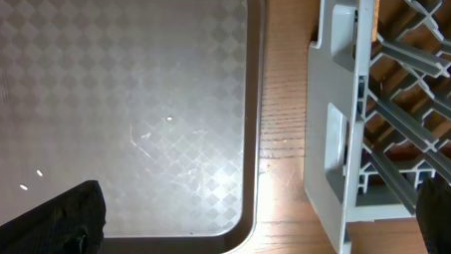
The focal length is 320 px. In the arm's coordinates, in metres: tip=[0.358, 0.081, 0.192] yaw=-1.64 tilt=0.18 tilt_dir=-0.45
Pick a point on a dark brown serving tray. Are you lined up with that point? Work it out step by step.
Dark brown serving tray: at (100, 75)
Spot straight below the gripper: (239, 68)
Offset right in the image ≈ -0.124 m
Offset up in the image ≈ -0.005 m
Image right, in the arm's axes = (cos(yaw), sin(yaw)) = (cos(-1.64), sin(-1.64)) = (-0.069, -0.998)
Image up, in the arm's axes = (-sin(yaw), cos(yaw)) = (0.998, -0.069)
Move = offset right · image right + offset up · image up = -0.124 · (-0.069, -0.998) + (-0.005) · (0.998, -0.069) = (0.004, 0.124) m
New position = tip + move = (0.358, 0.081) + (0.004, 0.124) = (0.362, 0.205) m
Distance to move = √(0.004² + 0.124²) = 0.124 m
Lined up (within 0.02 m)? 0.124 ≥ 0.02, so no
